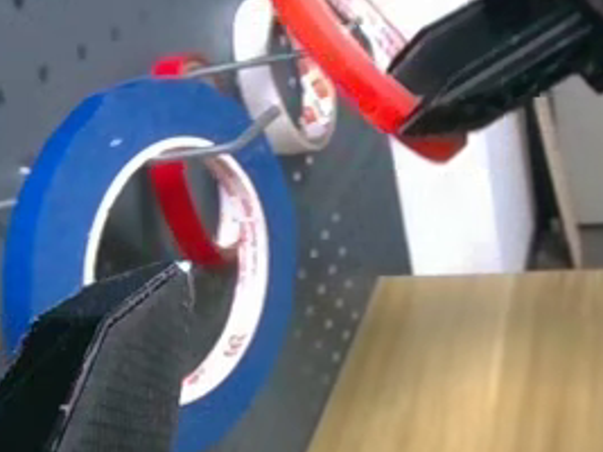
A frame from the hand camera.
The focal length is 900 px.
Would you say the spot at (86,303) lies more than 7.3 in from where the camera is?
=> No.
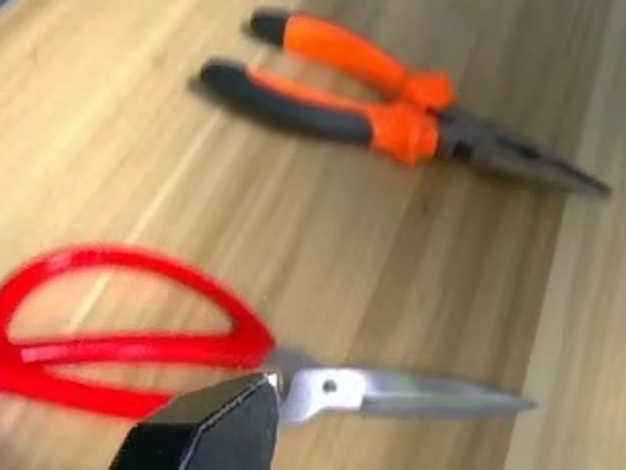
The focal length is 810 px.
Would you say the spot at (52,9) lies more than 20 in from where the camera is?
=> No.
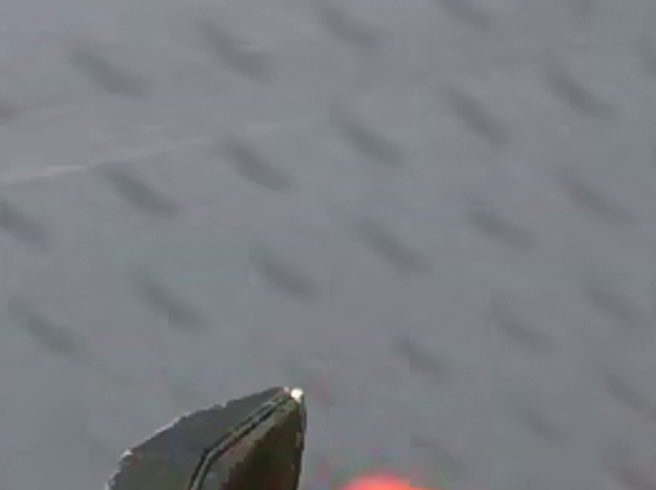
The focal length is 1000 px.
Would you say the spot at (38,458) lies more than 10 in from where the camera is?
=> No.
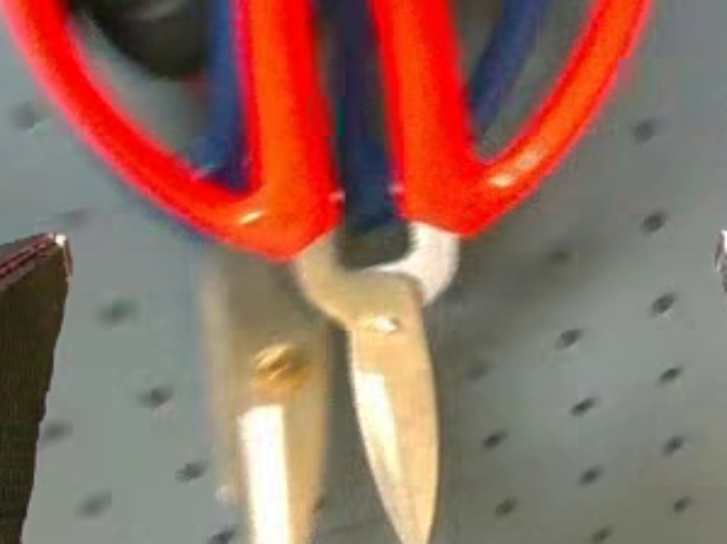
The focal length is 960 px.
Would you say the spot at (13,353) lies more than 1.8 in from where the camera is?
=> Yes.
